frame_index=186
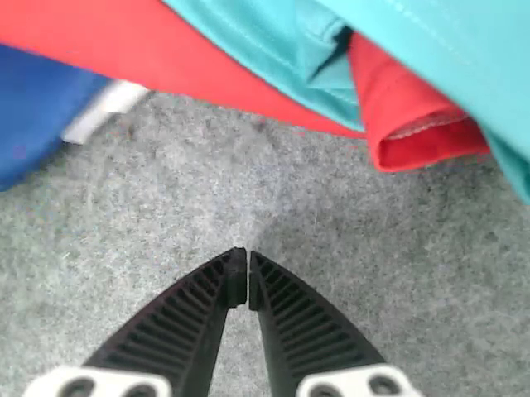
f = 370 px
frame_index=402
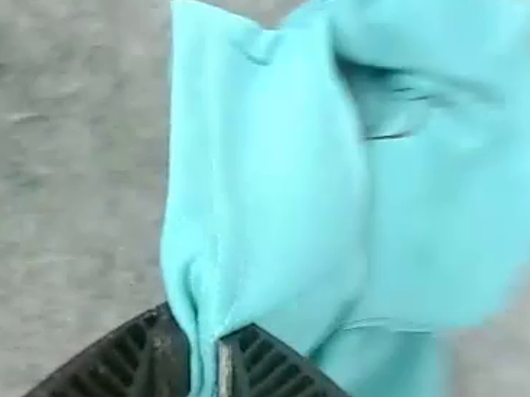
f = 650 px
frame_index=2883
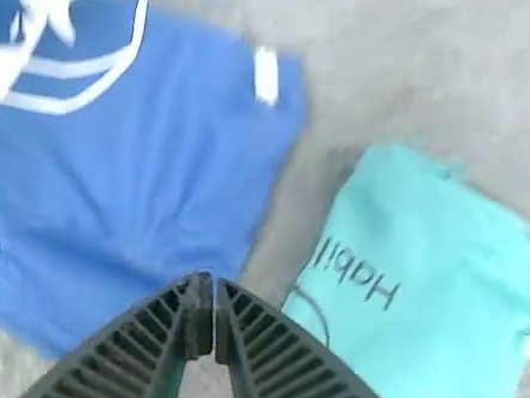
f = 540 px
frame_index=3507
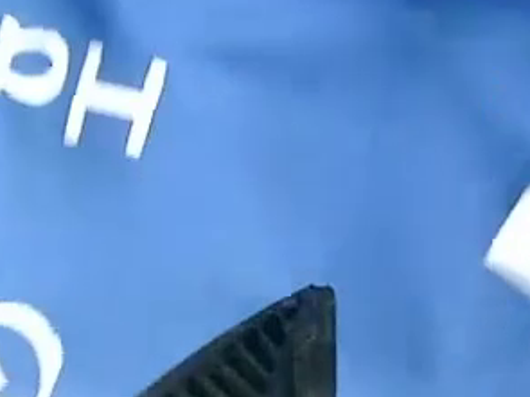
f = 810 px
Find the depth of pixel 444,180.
18.3 cm
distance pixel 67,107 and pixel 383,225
7.7 cm
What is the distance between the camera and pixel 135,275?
20.4 cm
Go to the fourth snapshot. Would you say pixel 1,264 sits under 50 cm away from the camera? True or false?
true
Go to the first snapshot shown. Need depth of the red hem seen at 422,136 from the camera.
11.2 cm
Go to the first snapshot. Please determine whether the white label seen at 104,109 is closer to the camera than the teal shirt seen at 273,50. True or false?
false
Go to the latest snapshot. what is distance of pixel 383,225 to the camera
18.9 cm
